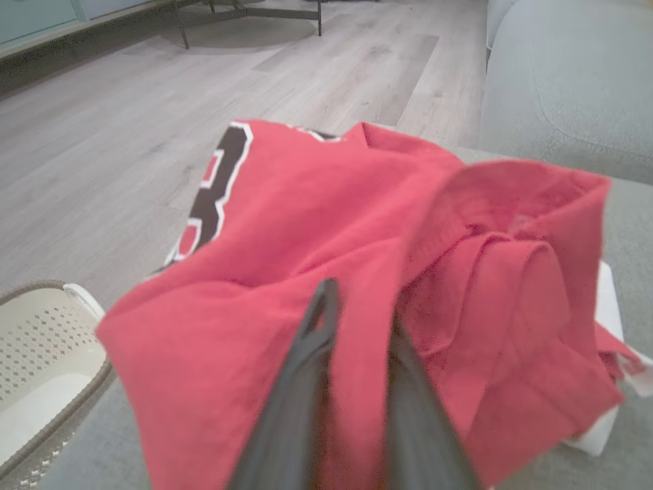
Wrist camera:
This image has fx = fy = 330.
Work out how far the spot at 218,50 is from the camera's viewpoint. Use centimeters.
Somewhere near 172.5 cm.
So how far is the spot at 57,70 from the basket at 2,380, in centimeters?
164.4 cm
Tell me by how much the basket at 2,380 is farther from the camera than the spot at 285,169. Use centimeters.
Approximately 40.5 cm.
